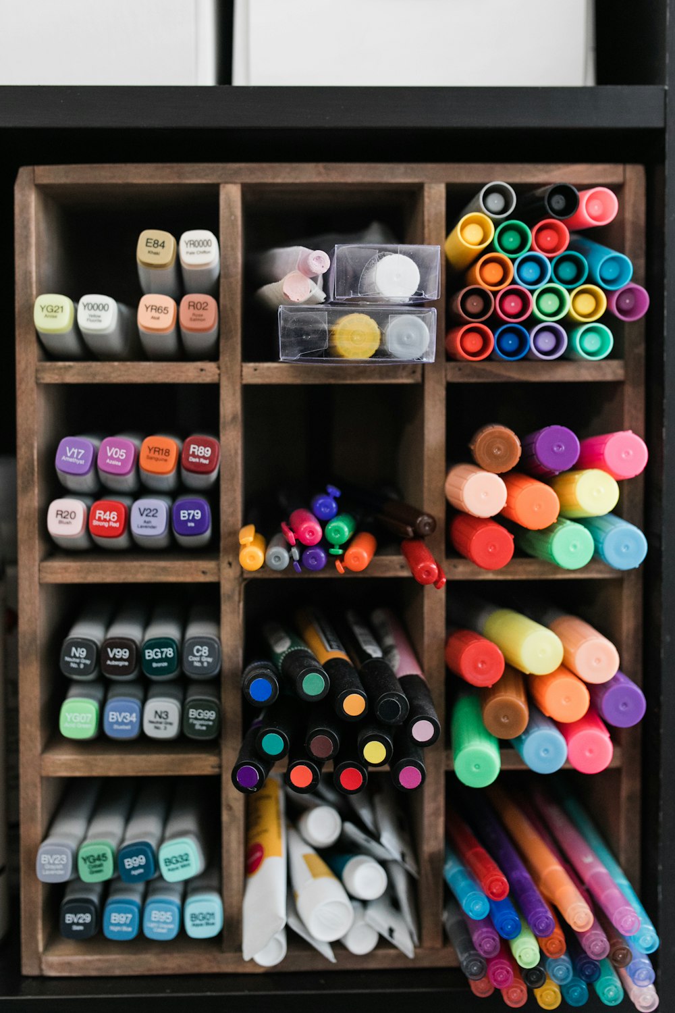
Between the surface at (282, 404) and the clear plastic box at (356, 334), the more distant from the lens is the surface at (282, 404).
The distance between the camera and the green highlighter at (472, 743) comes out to 32.4 centimeters.
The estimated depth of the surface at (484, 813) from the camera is 37.1 centimeters.
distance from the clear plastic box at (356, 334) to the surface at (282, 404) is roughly 11.3 centimeters
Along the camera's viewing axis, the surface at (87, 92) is 32.1 centimeters out.
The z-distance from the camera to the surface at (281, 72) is 33.5 centimeters.
